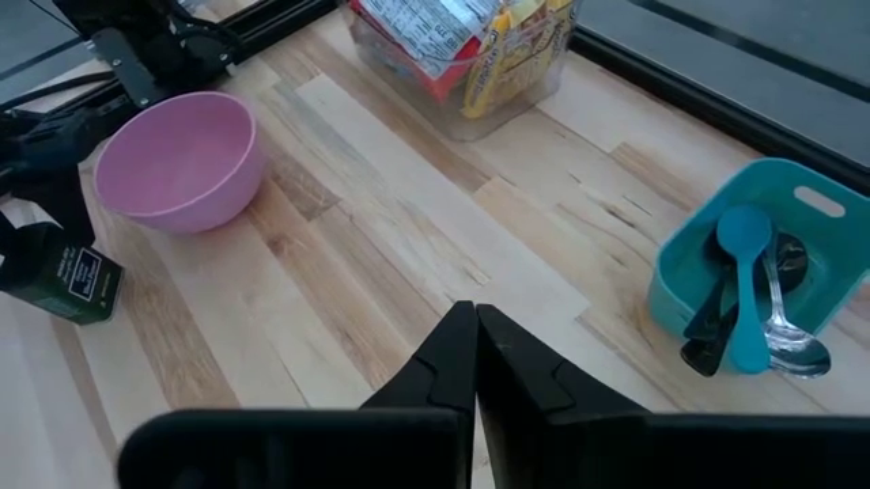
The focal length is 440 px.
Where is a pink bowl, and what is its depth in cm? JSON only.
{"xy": [181, 162], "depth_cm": 45.3}
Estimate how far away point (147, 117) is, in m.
0.43
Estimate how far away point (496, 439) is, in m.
0.08
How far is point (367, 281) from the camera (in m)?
0.39
